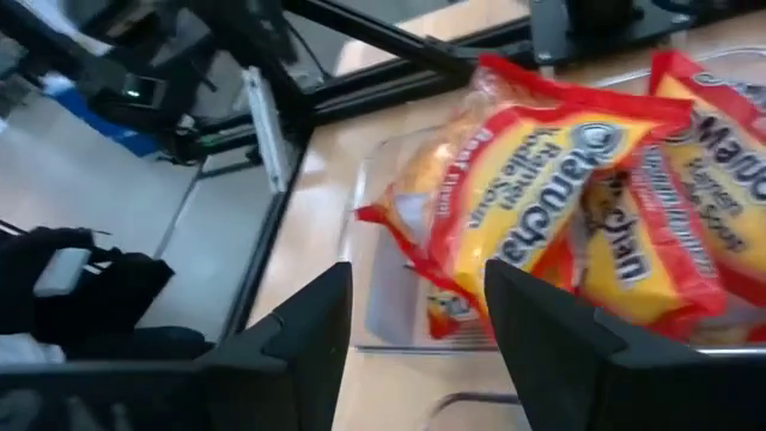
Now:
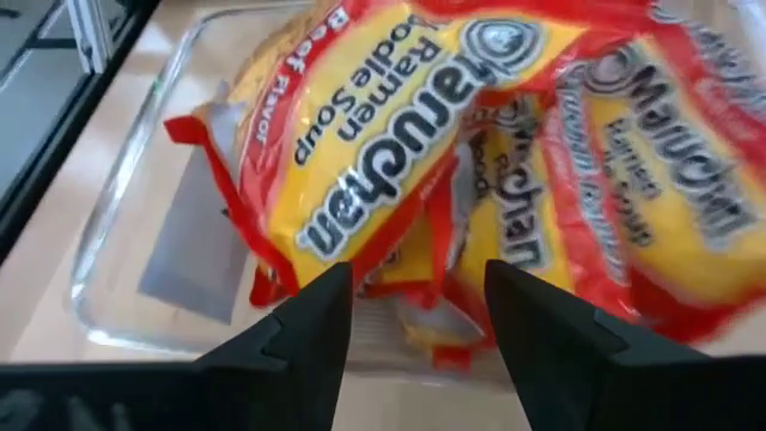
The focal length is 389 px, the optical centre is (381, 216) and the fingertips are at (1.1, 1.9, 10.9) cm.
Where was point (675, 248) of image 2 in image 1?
[762, 248]
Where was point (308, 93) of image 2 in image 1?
[473, 183]
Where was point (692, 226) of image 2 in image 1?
out of view
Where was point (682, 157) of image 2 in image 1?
[754, 178]
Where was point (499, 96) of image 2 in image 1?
[602, 172]
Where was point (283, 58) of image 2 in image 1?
[449, 163]
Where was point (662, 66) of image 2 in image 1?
[720, 115]
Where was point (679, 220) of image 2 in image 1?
[762, 227]
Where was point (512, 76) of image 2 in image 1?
[609, 159]
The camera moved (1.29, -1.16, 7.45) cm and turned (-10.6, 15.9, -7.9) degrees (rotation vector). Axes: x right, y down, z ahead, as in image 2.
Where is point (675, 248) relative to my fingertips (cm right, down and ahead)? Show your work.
In image 1: (762, 248)
Lens distortion: small
Corrected for the turn = (762, 248) rotated by (10.6, -15.9, 7.9) degrees = (589, 212)
Shift in x = 589 - 675 = -86 px
Pixels from centre = 589 - 381 = 208 px
Depth = (focal length * move right - pixels from centre * move ahead) / shift = (389 * 1.29 - 208 * 7.45) / (-86) = (501.81 - 1549.6) / (-86) = -1047.79 / (-86) = 12.2 cm
Right of the camera = (x - centre x) * depth / focal length = (675 - 381) * 12.2 / 389 = 9.2 cm
Down from the camera = (y - centre y) * depth / focal length = (248 - 216) * 12.2 / 389 = 1.0 cm
Offset = (right, down, depth) - fingertips = (9.2, 1.0, 12.2) - (1.1, 1.9, 10.9) = (8.1, -0.9, 1.3) cm
Would the fingertips close on that exact spot? no
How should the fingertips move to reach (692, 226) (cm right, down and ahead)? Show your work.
In image 1: out of view, so can't triangulate
Estimated depth: about 12.2 cm
Right of the camera = (x - centre x) * depth / focal length = (692 - 381) * 12.2 / 389 = 9.8 cm
Down from the camera = (y - centre y) * depth / focal length = (226 - 216) * 12.2 / 389 = 0.3 cm
Offset = (right, down, depth) - fingertips = (9.8, 0.3, 12.2) - (1.1, 1.9, 10.9) = (8.7, -1.6, 1.3) cm
Would the fingertips close on that exact spot? no
